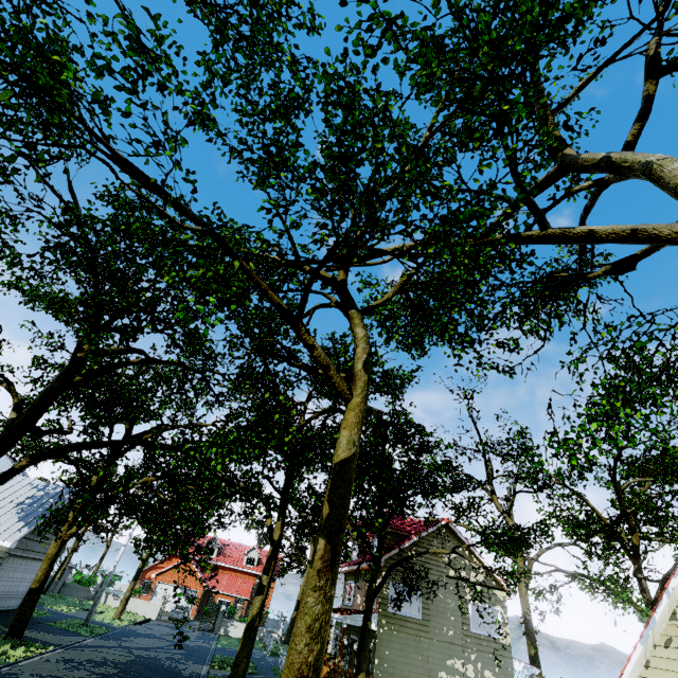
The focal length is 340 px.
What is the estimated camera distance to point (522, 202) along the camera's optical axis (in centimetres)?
643

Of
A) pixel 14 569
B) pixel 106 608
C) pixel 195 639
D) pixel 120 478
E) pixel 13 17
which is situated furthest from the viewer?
pixel 106 608

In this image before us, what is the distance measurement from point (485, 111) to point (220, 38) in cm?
798

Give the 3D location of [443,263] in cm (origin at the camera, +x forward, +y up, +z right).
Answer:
(1310, 293, 403)

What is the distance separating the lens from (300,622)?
6.21m

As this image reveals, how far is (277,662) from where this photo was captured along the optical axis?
25203 mm

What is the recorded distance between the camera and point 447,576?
20.7 m

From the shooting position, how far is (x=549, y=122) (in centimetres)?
1377

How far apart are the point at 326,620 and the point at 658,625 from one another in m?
10.2

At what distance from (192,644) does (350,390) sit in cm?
2912

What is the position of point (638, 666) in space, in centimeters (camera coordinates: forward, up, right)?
(978, -946, 864)

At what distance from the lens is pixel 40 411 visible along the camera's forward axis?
11.1 meters

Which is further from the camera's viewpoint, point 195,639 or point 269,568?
point 195,639

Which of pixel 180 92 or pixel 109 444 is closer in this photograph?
pixel 180 92

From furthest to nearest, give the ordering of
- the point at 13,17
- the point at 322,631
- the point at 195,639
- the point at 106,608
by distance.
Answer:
1. the point at 106,608
2. the point at 195,639
3. the point at 13,17
4. the point at 322,631

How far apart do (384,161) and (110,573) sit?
101 ft

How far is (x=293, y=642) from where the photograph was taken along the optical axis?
238 inches

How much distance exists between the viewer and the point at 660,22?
1149 cm

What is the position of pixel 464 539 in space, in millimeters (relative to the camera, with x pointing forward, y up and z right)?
(21891, -12963, 8106)

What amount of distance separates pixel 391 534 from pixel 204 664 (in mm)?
13319

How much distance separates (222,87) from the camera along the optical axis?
10742 mm

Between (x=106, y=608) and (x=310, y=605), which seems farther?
(x=106, y=608)

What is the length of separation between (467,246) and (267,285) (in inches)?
231
